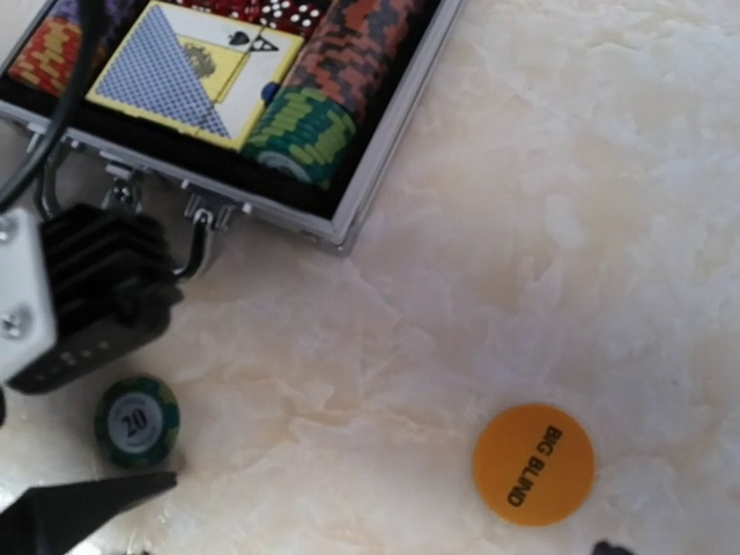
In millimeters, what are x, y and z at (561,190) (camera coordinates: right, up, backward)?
(89, 40, -256)

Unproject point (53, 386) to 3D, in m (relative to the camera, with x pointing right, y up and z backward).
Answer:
(-0.080, -0.028, -0.140)

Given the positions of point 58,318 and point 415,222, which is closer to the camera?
point 58,318

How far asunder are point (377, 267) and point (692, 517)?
16.9cm

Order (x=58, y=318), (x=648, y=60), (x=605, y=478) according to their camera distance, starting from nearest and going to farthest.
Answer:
1. (x=58, y=318)
2. (x=605, y=478)
3. (x=648, y=60)

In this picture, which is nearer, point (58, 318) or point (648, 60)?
point (58, 318)

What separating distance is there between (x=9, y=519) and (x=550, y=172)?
0.824 ft

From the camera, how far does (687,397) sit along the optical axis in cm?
22.6

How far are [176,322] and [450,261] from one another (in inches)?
4.84

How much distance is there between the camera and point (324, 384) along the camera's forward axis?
0.241 m

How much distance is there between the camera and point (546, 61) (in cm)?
27.6

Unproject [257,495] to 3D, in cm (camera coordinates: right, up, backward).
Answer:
(-4.4, -8.9, -23.0)

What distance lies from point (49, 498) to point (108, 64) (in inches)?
8.12

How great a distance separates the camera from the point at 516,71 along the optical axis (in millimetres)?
276

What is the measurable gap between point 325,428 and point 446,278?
81 mm

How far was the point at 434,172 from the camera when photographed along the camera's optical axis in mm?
264

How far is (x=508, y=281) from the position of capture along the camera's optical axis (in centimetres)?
24.7

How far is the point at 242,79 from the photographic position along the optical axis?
0.843ft

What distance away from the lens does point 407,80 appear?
242 mm

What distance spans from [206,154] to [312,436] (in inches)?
4.85

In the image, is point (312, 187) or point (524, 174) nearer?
point (312, 187)

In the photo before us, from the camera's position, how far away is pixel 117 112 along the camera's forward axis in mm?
259

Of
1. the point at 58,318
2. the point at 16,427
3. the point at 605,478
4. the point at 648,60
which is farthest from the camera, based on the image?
the point at 648,60
